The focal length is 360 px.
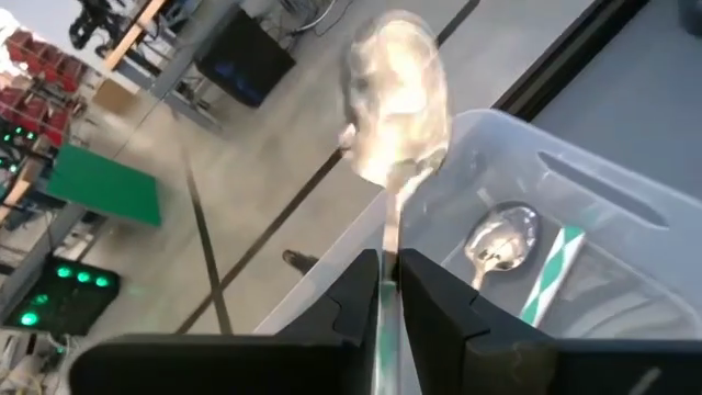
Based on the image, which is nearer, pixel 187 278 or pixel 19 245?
pixel 187 278

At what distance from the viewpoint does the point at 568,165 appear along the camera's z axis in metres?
0.210

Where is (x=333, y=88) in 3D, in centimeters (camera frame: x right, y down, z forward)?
(-11.3, -64.1, 201.5)

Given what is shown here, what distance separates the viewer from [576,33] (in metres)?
0.235

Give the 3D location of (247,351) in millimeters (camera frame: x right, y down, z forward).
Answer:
(-11, 15, 35)

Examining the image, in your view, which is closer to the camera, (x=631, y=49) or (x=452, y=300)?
(x=452, y=300)

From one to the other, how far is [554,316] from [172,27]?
9.822 ft

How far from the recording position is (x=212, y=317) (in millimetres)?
1763

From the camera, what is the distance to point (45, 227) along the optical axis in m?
2.536

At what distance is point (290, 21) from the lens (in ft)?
8.816

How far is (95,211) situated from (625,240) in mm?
2898

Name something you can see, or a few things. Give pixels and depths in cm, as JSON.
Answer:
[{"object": "blurred spoon", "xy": [394, 99], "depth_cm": 10.7}]

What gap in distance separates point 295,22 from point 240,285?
1985mm

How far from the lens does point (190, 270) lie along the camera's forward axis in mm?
2093

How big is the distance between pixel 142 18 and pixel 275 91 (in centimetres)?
87.2

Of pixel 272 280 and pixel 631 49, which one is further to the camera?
pixel 272 280

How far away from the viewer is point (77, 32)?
222.8 cm

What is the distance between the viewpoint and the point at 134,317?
2.252 metres
